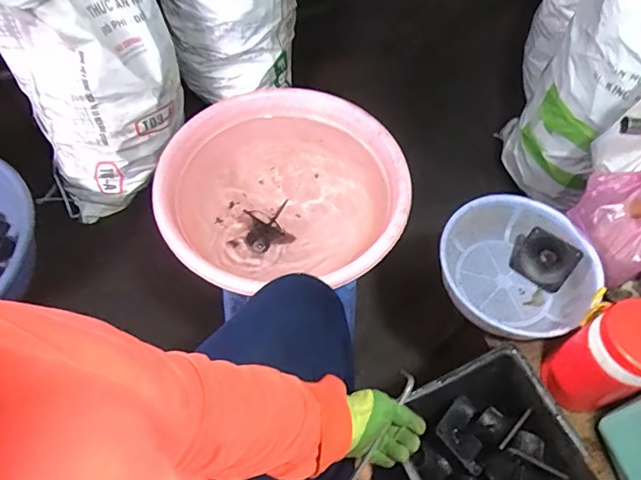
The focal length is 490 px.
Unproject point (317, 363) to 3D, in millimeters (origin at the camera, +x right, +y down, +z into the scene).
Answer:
(-3, 154, 604)

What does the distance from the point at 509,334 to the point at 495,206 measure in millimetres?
249

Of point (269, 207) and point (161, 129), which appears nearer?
point (269, 207)

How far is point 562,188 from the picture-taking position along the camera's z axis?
1291 mm

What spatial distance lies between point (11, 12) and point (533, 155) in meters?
1.372

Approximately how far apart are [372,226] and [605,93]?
61.4 cm

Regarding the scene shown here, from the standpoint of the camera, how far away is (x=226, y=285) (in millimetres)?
760

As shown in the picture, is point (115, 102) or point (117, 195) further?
point (117, 195)

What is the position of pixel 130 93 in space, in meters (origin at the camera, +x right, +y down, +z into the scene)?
(-0.483, -0.373, 1.233)

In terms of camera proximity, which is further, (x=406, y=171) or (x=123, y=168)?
(x=123, y=168)

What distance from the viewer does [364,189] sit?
0.934m

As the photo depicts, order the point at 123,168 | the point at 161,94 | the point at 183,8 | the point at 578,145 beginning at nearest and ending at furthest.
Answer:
the point at 578,145
the point at 161,94
the point at 123,168
the point at 183,8

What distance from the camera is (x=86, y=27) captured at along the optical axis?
1235 millimetres

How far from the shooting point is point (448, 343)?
114.6cm

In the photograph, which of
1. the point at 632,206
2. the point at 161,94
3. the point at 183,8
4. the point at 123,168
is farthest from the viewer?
the point at 183,8

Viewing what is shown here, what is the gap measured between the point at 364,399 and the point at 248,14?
1.248 meters

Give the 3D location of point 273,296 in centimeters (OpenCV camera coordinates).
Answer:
(-6.0, 7.2, 62.2)

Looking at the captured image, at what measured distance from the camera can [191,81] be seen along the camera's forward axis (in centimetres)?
157.3

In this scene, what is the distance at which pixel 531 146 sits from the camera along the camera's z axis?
137.1 centimetres

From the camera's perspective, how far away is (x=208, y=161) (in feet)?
3.034

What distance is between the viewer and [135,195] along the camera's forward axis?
1482 mm

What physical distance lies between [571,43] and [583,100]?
0.457 ft

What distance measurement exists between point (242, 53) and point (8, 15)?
23.83 inches
